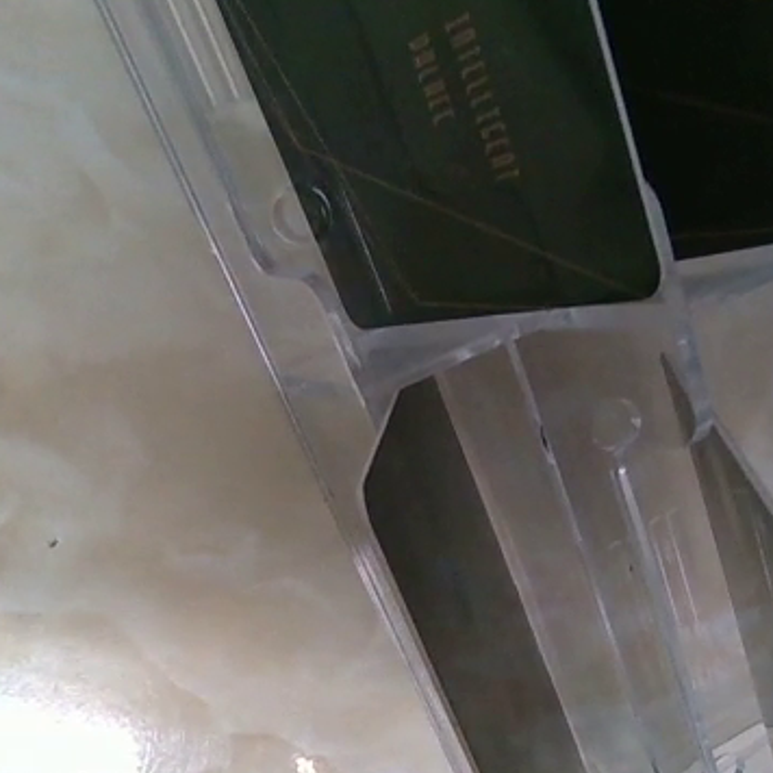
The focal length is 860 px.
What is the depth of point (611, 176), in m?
0.072
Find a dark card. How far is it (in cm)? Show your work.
Position in the image: (470, 615)
Opposite edges: (425, 647), (522, 609)
Size in pixels = sqrt((522 - 425)^2 + (647 - 609)^2) = 104 px
True size: about 1.7 cm
Distance from the camera = focal length * true size / size in pixels = 860 * 1.7 / 104 = 14.1 cm
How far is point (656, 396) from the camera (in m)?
0.137
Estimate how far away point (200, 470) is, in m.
0.117
